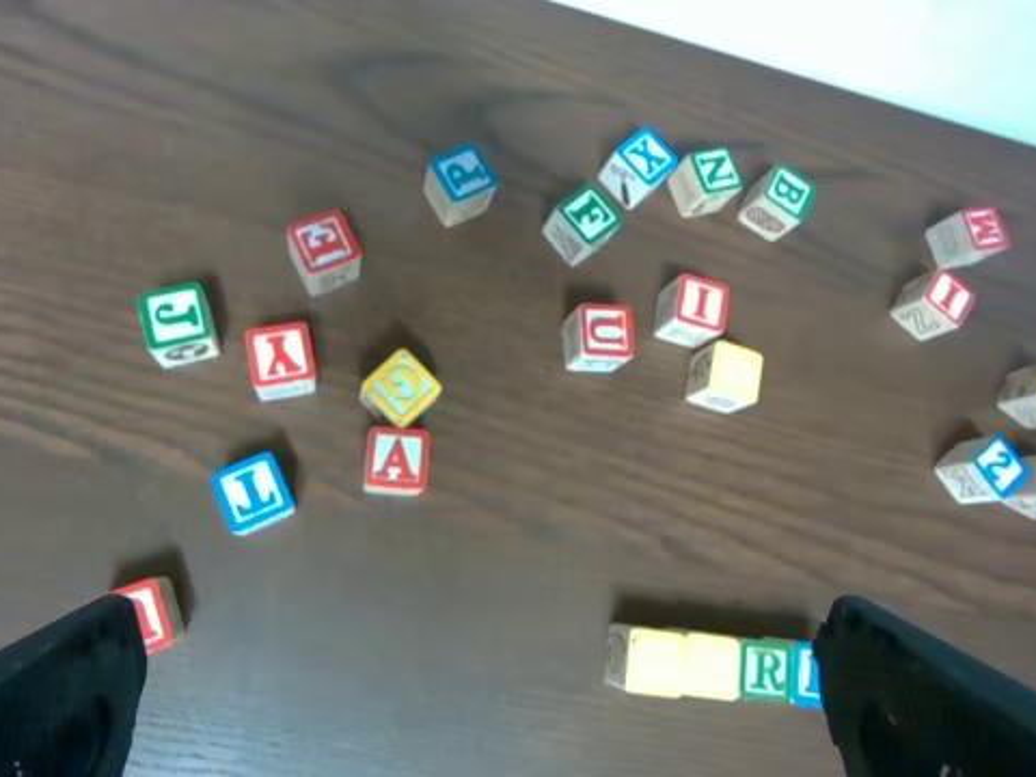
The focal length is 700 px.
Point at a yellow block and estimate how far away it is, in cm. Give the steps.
Location: (713, 650)
Edges: (710, 697), (716, 635)
Apparent size = √((716 - 710)² + (697 - 635)²) = 62 px
True size ≈ 3.0 cm
Distance from the camera = focal length × true size / apparent size = 700 × 3.0 / 62 = 33.9 cm
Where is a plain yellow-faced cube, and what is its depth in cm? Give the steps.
Location: (726, 365)
Edges: (689, 371), (761, 383)
Apparent size = √((761 - 689)² + (383 - 371)²) = 73 px
True size ≈ 4.0 cm
Distance from the camera = focal length × true size / apparent size = 700 × 4.0 / 73 = 38.4 cm
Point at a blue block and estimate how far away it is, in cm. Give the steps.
Location: (247, 484)
Edges: (238, 462), (266, 525)
Apparent size = √((266 - 238)² + (525 - 462)²) = 69 px
True size ≈ 3.3 cm
Distance from the camera = focal length × true size / apparent size = 700 × 3.3 / 69 = 33.5 cm
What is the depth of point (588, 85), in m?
0.46
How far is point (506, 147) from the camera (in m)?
0.44
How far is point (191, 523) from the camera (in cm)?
34.9
